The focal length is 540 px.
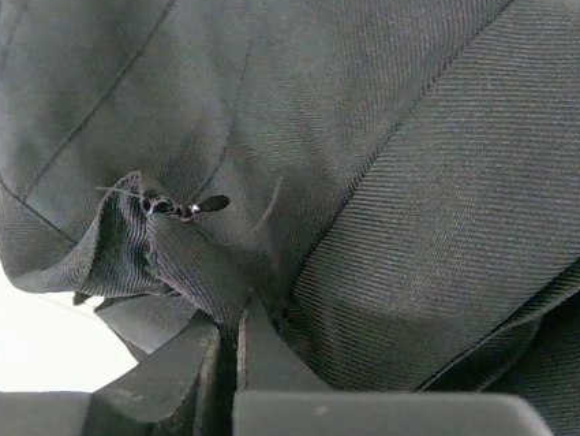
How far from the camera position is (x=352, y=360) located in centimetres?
12.9

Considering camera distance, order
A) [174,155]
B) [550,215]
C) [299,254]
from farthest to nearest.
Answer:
[174,155]
[299,254]
[550,215]

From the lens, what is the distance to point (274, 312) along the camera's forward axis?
13.7cm

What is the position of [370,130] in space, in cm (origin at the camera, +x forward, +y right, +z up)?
(13.7, 2.0, 2.2)

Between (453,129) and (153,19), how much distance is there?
105 mm

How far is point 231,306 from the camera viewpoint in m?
0.118

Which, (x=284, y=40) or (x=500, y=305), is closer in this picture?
(x=500, y=305)

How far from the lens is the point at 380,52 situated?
141mm

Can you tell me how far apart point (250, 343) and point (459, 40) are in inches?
3.51

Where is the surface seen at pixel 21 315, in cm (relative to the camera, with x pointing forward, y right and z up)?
(38.8, -20.2, -7.3)

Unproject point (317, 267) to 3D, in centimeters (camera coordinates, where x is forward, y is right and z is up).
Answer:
(13.6, 0.7, -1.2)

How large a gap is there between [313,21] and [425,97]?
4.3cm

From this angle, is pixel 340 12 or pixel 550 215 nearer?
pixel 550 215

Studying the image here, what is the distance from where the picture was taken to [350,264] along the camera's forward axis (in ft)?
0.432

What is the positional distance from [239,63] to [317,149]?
0.042m

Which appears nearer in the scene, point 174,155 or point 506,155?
point 506,155

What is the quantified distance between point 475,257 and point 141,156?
0.337ft

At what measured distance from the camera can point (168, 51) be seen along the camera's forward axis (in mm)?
172

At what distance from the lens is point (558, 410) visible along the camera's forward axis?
0.422 feet

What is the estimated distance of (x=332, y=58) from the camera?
5.84 inches

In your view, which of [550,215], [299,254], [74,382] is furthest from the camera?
[74,382]

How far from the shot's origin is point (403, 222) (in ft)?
0.421

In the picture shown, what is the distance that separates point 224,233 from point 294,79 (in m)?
0.048
